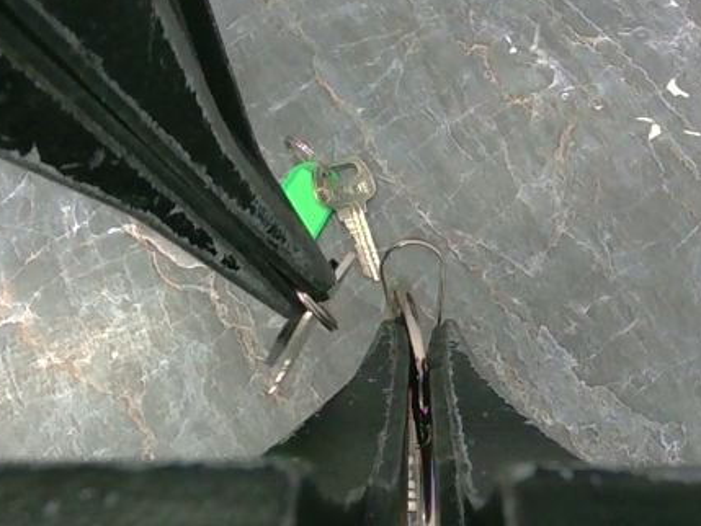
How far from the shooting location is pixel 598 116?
299 millimetres

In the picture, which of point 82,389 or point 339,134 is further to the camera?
point 339,134

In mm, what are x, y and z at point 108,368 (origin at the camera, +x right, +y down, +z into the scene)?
(-88, 39, 272)

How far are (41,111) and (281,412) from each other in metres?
0.19

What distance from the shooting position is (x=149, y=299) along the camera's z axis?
10.97 inches

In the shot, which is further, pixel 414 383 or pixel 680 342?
pixel 680 342

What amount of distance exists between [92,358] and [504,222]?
0.546 feet

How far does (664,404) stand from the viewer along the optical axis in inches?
10.35

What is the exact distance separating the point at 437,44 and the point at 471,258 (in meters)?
0.10

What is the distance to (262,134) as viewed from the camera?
0.978ft

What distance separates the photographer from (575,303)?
27.5 centimetres

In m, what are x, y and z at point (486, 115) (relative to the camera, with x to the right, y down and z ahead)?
(0.059, -0.064, 0.300)

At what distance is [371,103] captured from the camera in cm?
30.2

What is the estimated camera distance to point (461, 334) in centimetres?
27.3

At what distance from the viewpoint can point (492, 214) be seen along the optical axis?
286mm

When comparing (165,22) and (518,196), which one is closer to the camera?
(165,22)

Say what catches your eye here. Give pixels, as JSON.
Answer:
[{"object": "keyring", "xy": [410, 263]}, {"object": "green-headed key", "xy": [306, 201]}]

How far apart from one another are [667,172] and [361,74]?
0.14 metres
